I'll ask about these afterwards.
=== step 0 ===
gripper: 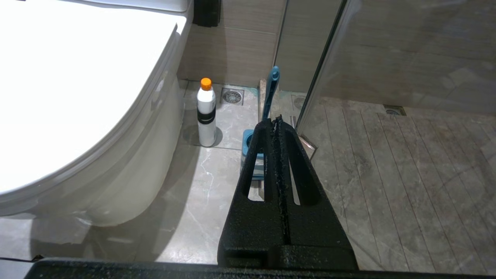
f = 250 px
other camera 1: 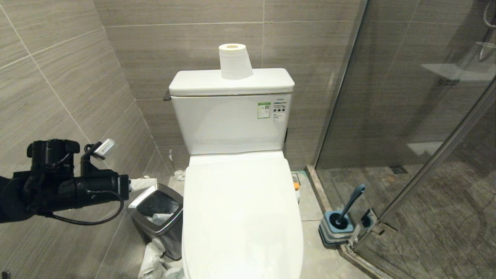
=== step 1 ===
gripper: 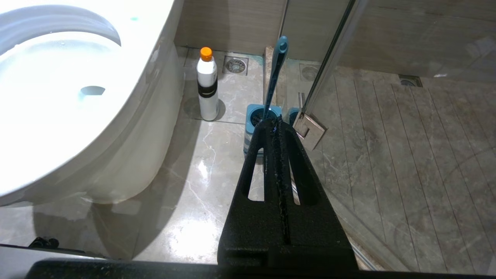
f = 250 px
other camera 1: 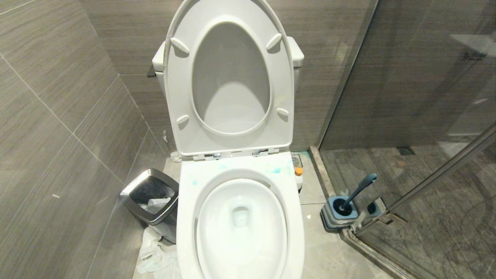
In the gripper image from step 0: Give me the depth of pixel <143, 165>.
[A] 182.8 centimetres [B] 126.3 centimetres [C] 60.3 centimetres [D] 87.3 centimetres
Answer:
C
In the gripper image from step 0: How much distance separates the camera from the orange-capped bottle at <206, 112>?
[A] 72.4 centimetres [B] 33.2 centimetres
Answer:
A
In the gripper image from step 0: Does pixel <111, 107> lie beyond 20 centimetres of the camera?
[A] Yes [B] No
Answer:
A
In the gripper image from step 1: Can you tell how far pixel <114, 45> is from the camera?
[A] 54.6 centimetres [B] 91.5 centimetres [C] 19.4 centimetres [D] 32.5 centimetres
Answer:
A
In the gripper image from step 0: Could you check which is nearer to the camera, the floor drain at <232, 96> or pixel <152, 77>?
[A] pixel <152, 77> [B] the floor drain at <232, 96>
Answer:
A
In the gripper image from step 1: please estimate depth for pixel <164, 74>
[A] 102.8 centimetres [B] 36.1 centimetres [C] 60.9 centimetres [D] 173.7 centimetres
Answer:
C
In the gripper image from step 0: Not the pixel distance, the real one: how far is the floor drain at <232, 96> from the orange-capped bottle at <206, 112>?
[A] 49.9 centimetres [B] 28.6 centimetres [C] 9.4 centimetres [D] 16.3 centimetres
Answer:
B
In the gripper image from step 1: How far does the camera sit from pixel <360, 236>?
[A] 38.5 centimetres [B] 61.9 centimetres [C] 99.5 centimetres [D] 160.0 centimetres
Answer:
B
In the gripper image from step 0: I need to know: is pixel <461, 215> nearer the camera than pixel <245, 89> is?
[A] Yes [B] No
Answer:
A
